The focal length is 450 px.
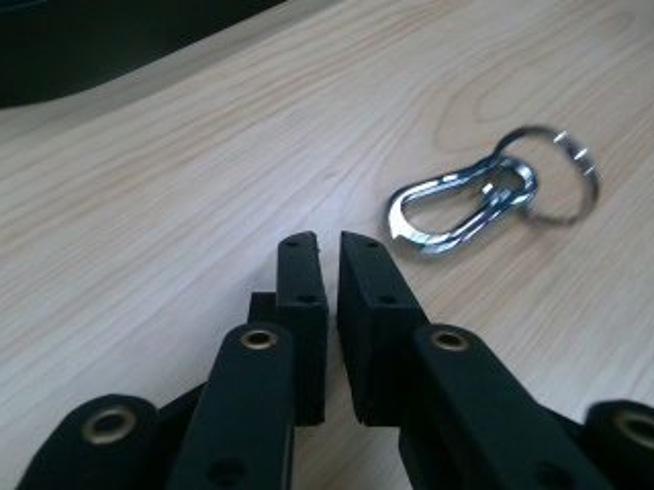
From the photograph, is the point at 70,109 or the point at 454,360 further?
the point at 70,109

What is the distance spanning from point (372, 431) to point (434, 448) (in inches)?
1.40

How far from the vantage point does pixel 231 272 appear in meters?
0.115

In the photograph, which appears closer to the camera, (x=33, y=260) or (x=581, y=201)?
(x=33, y=260)

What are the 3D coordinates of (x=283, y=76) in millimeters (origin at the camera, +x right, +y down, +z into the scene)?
(-16, -60, 156)

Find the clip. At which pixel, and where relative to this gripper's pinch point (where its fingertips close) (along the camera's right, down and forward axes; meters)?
[464,203], offset (0.042, -0.020, 0.022)

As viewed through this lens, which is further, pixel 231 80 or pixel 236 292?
pixel 231 80

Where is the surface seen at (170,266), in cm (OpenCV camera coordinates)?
(-4.1, 0.6, 11.4)

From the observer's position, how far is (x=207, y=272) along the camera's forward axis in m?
0.114

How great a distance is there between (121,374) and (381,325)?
6.3 centimetres

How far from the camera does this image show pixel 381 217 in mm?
130

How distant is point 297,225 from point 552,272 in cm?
7.1

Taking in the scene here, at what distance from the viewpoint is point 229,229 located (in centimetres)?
12.2

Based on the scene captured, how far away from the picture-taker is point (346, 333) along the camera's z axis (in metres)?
0.089

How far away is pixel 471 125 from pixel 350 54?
0.052 meters

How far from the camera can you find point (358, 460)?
9.6 centimetres

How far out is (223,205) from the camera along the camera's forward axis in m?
0.125

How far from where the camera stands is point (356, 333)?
0.269ft
